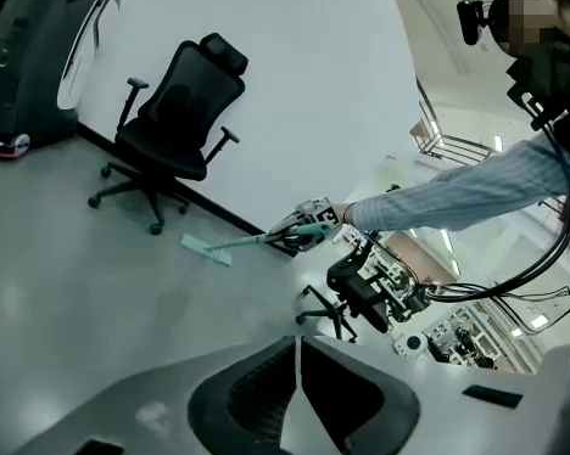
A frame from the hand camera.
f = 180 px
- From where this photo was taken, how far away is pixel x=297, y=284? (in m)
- Its depth is about 1.698 m.
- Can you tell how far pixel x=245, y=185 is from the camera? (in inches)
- Roughly 62.1 in from the viewpoint.
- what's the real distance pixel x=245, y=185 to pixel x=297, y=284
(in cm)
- Roughly 102.5 cm in a straight line.
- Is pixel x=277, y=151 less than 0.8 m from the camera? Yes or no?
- no
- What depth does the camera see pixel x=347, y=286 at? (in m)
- Close to 1.162 m.
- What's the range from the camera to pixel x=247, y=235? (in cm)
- It's about 178.2 cm away.
